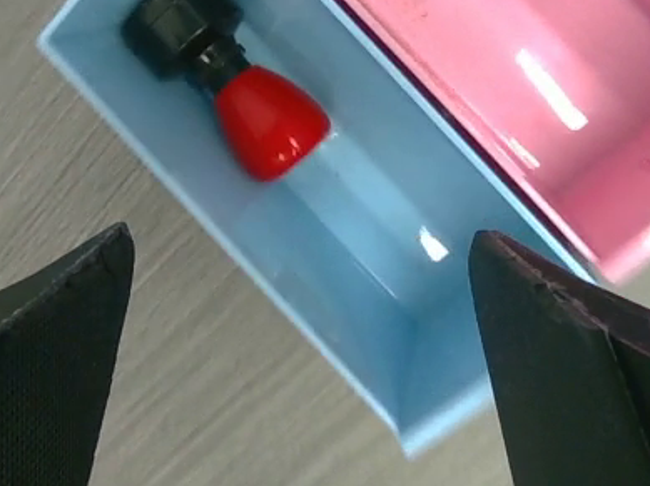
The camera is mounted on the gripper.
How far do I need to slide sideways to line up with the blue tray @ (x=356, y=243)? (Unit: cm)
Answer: 1.7 cm to the right
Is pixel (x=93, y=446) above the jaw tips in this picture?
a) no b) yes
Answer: a)
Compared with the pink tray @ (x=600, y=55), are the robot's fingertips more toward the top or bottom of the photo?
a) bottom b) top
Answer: a)
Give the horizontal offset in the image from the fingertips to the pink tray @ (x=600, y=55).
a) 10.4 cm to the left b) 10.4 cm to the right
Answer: b)
